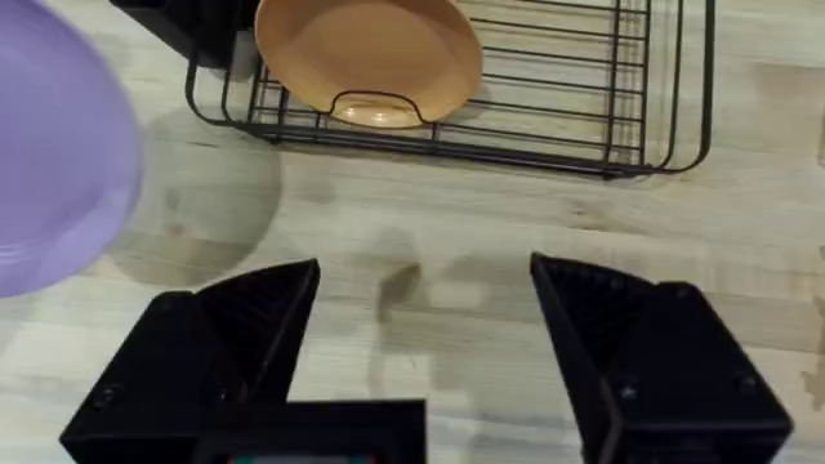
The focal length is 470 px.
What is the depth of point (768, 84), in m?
0.46
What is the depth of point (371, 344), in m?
0.43
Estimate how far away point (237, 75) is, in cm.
47.0
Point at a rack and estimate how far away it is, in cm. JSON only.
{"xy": [591, 59], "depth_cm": 46.7}
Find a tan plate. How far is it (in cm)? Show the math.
Pixel: (374, 58)
Edges: (267, 63), (481, 63)
Apparent size = 481 - 267 = 214 px
Actual size ≈ 17.6 cm
Distance from the camera = focal length · actual size / apparent size = 470 · 17.6 / 214 = 38.7 cm
